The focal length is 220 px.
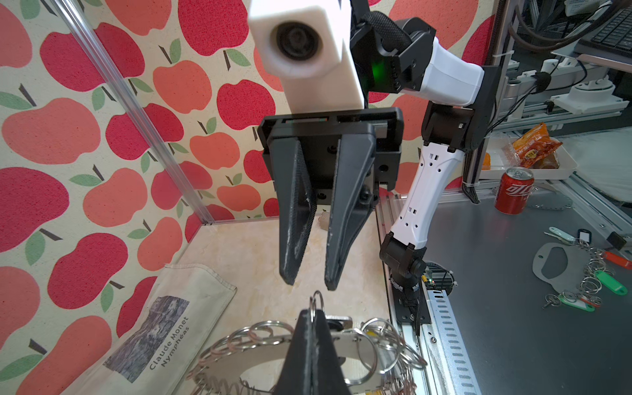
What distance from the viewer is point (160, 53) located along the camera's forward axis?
0.626m

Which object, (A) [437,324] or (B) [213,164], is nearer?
(A) [437,324]

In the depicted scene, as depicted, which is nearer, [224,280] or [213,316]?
[213,316]

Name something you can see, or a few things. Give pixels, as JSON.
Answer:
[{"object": "grey disc", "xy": [239, 356]}, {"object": "small silver key", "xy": [338, 321]}]

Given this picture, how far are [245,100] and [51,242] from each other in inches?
22.72

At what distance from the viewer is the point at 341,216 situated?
0.386 ft

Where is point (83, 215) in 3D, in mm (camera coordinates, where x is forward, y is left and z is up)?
(590, 607, -56)

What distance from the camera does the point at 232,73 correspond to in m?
0.628

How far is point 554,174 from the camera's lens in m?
0.677

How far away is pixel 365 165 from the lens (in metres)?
0.126

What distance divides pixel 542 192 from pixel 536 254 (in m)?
0.243

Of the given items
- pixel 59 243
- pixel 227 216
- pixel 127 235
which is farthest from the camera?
pixel 227 216

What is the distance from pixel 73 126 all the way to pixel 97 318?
48.4cm

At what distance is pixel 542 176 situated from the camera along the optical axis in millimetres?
685

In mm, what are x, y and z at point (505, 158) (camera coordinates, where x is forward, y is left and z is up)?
(715, -628, 105)

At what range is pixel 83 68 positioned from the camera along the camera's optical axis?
0.615 m

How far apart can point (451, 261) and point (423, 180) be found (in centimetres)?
27.4

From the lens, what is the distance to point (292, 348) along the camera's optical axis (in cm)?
7.1
